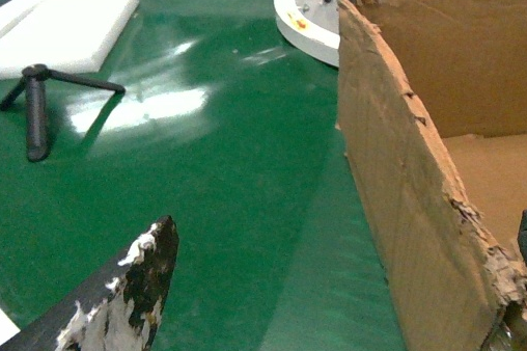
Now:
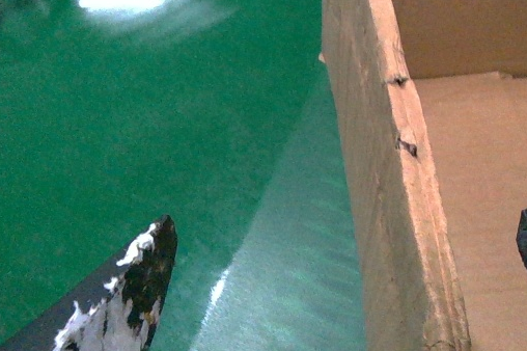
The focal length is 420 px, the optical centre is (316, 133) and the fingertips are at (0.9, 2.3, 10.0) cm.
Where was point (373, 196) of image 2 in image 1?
[399, 179]
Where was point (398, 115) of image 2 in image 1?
[412, 107]
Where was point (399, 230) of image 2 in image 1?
[425, 170]
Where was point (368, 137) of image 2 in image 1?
[391, 142]
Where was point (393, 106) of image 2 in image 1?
[408, 104]
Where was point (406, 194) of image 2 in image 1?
[424, 141]
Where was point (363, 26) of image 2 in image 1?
[380, 77]
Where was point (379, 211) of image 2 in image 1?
[404, 185]
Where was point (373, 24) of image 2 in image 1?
[390, 71]
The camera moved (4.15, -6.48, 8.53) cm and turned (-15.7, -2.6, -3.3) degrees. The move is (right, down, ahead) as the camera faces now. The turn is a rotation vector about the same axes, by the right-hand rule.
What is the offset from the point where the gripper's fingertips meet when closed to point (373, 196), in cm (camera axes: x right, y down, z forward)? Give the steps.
In image 1: (399, 179)
Lens distortion: small
Without the rotation = (399, 179) rotated by (15.7, 2.6, 3.3) degrees = (420, 68)
Shift in y = 68 - 196 = -128 px
Pixels from centre = 68 - 133 = -65 px
Depth = (focal length * move down - pixels from centre * move ahead) / shift = (420 * (-6.48) - (-65) * 8.53) / (-128) = (-2721.6 - (-554.45)) / (-128) = -2167.15 / (-128) = 16.9 cm
Right of the camera = (x - centre x) * depth / focal length = (373 - 316) * 16.9 / 420 = 2.3 cm
Down from the camera = (y - centre y) * depth / focal length = (196 - 133) * 16.9 / 420 = 2.5 cm
From the fingertips = (right, down, depth) - fingertips = (2.3, 2.5, 16.9) - (0.9, 2.3, 10.0) = (1.4, 0.2, 6.9) cm
Would the fingertips close on that exact spot? no
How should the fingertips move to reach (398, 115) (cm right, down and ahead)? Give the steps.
In image 1: (412, 107)
Lens distortion: small
Without the rotation = (412, 107) rotated by (15.7, 2.6, 3.3) degrees = (443, -8)
Shift in y = -8 - 115 = -123 px
Pixels from centre = -8 - 133 = -141 px
Depth = (focal length * move down - pixels from centre * move ahead) / shift = (420 * (-6.48) - (-141) * 8.53) / (-123) = (-2721.6 - (-1202.73)) / (-123) = -1518.87 / (-123) = 12.3 cm
Right of the camera = (x - centre x) * depth / focal length = (398 - 316) * 12.3 / 420 = 2.4 cm
Down from the camera = (y - centre y) * depth / focal length = (115 - 133) * 12.3 / 420 = -0.5 cm
From the fingertips = (right, down, depth) - fingertips = (2.4, -0.5, 12.3) - (0.9, 2.3, 10.0) = (1.5, -2.8, 2.3) cm
Would the fingertips close on that exact spot? no
